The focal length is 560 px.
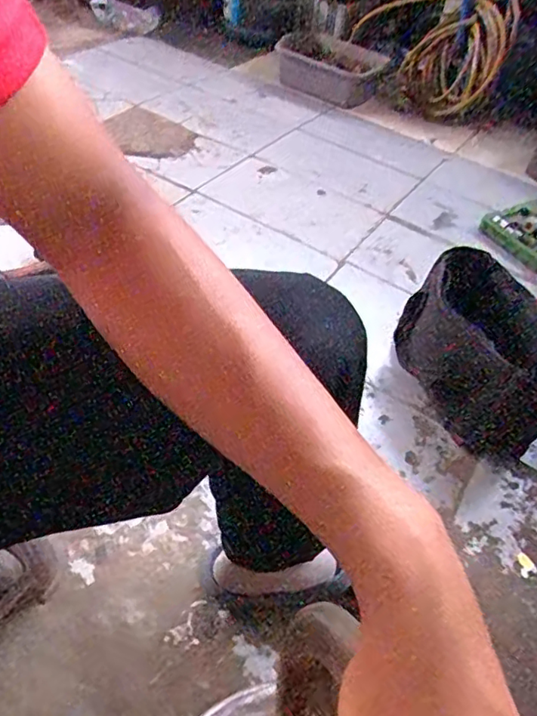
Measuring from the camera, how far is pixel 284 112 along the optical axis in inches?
64.01

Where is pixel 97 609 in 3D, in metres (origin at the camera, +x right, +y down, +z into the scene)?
(-0.208, 0.304, 0.678)

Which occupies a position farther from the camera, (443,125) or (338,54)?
(338,54)

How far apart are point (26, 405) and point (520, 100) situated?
6.134ft

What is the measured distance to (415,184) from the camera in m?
1.490

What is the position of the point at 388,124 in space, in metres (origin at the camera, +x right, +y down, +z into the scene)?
(0.377, -0.734, 1.740)

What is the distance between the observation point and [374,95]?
1.809 meters

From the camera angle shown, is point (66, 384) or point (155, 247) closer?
point (155, 247)

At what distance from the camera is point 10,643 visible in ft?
2.091

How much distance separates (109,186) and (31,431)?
0.676 feet

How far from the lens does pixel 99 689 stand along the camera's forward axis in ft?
2.039

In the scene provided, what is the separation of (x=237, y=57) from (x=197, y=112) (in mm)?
362

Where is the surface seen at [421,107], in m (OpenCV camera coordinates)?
(0.476, -0.782, 1.731)

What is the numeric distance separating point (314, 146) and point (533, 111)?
70.2 centimetres

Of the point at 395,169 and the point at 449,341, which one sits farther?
the point at 395,169

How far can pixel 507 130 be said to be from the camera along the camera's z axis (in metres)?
1.767

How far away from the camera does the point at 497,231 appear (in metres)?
1.286

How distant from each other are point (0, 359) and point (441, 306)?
2.349 ft

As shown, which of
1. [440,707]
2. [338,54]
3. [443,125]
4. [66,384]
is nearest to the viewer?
[440,707]

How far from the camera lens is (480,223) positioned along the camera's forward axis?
1317 millimetres

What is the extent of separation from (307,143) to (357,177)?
0.597 feet

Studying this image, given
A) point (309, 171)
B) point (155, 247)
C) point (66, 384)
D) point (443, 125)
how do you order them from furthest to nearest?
1. point (443, 125)
2. point (309, 171)
3. point (66, 384)
4. point (155, 247)

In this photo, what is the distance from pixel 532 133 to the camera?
163.5 centimetres
